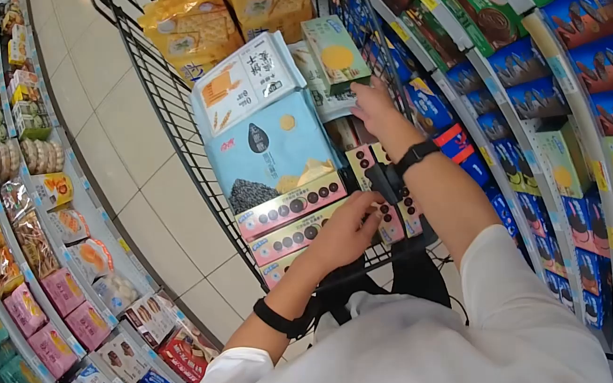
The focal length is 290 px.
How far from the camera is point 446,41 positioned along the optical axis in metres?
0.73

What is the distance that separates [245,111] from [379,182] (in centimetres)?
31.7

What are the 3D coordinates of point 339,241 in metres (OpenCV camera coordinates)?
(0.046, 0.071, 0.402)

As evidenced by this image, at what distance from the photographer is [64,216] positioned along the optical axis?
119.5 centimetres

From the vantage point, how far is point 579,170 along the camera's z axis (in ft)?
1.65

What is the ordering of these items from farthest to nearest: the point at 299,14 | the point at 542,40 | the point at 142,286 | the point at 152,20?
the point at 142,286
the point at 299,14
the point at 152,20
the point at 542,40

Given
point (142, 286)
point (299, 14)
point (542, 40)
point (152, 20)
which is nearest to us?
point (542, 40)

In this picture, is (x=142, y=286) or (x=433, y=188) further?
(x=142, y=286)

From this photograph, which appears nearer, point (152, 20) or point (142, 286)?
point (152, 20)

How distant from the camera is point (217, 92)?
0.59 m

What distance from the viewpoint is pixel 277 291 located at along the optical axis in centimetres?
39.7

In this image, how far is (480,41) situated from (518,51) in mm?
114

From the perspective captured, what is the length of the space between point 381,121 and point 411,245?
0.28 meters

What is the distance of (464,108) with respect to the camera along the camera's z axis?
33.63 inches

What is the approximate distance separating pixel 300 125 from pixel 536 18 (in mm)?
526

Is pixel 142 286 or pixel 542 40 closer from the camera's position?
pixel 542 40

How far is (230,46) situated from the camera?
599mm

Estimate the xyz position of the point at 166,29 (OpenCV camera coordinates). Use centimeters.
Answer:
(-28.3, -32.5, 46.4)

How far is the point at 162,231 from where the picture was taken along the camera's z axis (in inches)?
58.09

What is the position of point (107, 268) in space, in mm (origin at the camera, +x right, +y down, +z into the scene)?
(-1134, 434, 1314)

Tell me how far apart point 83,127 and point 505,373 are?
2029 mm

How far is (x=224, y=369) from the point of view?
1.036 feet

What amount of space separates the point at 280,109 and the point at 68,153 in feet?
5.18
